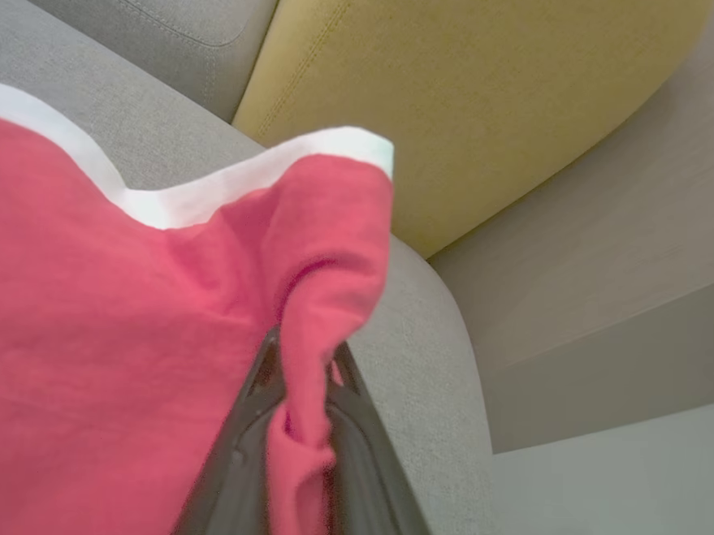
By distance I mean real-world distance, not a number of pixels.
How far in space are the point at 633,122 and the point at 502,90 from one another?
0.181 meters

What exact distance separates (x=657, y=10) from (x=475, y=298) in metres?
0.298

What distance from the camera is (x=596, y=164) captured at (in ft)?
1.547

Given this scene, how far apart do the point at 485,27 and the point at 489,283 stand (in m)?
0.266

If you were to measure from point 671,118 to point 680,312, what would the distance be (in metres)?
0.199

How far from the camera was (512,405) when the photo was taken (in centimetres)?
45.4

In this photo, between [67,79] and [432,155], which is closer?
[67,79]

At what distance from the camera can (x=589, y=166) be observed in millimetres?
477

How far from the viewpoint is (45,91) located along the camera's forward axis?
0.214 m

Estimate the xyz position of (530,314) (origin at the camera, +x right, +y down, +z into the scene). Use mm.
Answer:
(179, 50, 444)

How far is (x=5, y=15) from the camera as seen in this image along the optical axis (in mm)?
232

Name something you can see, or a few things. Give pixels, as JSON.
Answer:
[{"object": "red garment", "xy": [22, 321]}]

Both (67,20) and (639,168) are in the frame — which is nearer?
(67,20)

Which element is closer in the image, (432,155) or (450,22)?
(450,22)

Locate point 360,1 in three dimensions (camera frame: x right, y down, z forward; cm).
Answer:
(0.1, -21.3, 34.0)

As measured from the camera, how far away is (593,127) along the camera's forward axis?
1.343 ft

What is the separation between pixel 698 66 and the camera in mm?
437

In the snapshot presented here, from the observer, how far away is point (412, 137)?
1.335 feet
